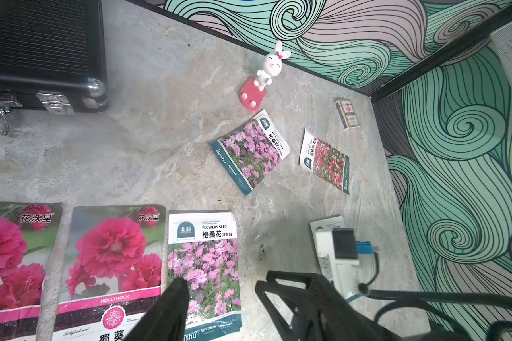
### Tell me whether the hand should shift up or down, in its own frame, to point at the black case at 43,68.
up

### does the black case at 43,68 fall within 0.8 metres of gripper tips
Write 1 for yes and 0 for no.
1

